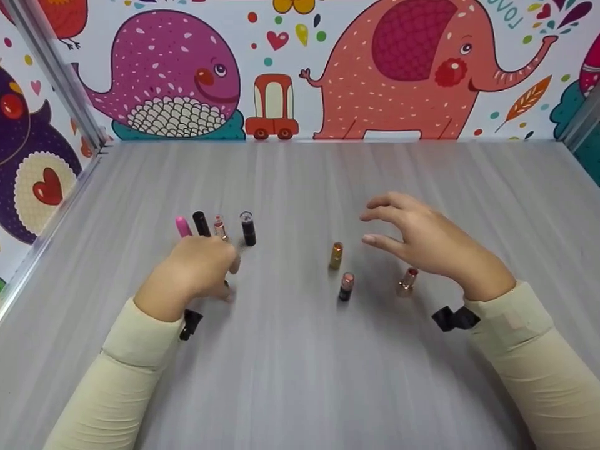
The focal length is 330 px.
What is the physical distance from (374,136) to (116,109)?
661 millimetres

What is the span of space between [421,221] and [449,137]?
1.740 feet

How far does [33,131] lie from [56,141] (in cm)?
6.1

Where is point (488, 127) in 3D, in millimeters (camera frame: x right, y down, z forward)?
(466, -241, 827)

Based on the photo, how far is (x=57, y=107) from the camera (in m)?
0.722

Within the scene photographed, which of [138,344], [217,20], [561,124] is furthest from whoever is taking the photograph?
[561,124]

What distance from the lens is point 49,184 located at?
708 mm

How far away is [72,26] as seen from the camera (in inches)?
25.45

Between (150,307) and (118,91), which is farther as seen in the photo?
(118,91)

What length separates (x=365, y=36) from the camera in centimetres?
66.7

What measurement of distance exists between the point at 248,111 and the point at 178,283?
1.806 feet

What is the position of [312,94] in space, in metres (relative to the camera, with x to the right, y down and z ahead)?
(0.029, -0.305, 0.761)

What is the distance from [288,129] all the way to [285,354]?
0.559m

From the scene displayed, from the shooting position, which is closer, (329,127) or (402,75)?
(402,75)

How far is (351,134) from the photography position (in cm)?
84.2

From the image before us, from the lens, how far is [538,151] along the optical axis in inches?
31.09

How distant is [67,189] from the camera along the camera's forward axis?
30.10 inches

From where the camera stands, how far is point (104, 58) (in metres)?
0.698

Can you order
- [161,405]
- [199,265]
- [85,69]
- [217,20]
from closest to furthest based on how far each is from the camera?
[199,265] < [161,405] < [217,20] < [85,69]

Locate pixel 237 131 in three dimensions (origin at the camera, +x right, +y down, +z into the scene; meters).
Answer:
(-0.163, -0.243, 0.841)

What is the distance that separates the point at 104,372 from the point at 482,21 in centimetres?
84.7

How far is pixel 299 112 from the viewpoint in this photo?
0.803 metres

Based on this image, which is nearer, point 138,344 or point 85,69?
point 138,344
